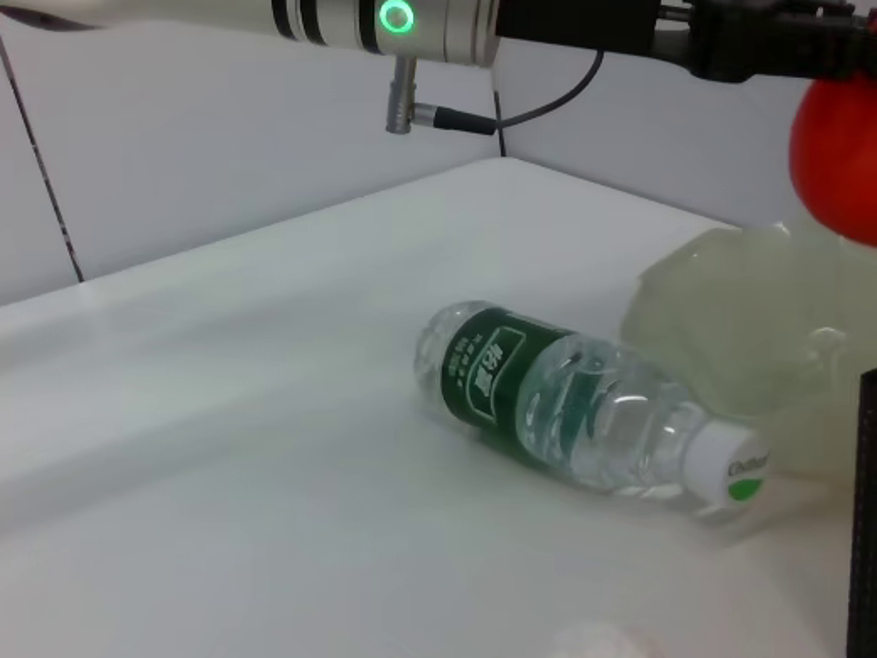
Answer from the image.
**Would a sticker reading 'bigger of the pair' be misplaced if it went on the bottle at (x=579, y=402) rather than the white cap at (x=726, y=466)?**
No

**If you stuck a marker halfway between the bottle at (x=579, y=402) and the white cap at (x=726, y=466), which side of the marker would the bottle at (x=579, y=402) be on, right or left?**
Left

**Someone faces the lens and wants the bottle at (x=579, y=402). Starting from the white cap at (x=726, y=466), which way should they reach, their left or right?**
Right

